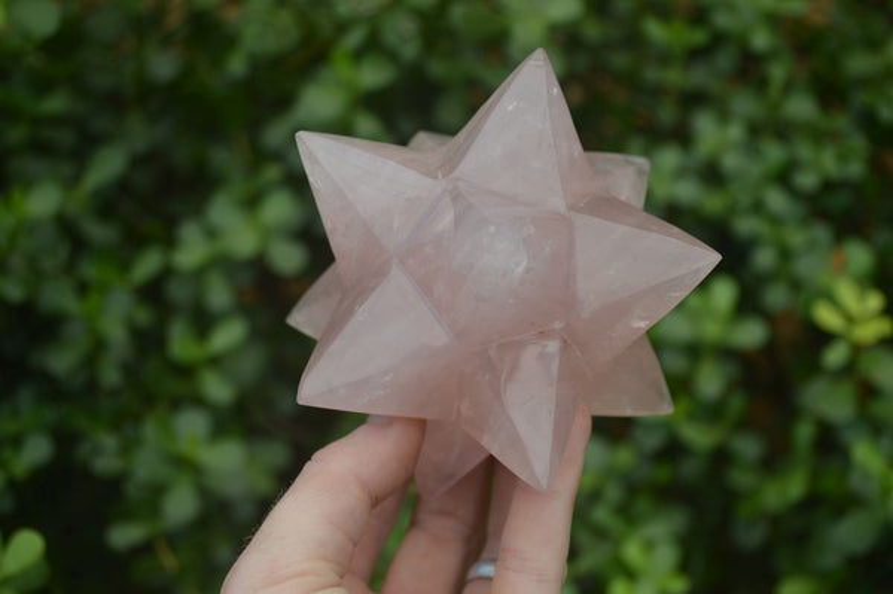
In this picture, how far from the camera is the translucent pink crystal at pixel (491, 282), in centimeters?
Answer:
The depth is 31.0 cm.
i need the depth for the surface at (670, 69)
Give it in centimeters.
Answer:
Depth: 45.5 cm.
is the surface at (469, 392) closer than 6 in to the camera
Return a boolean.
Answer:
False
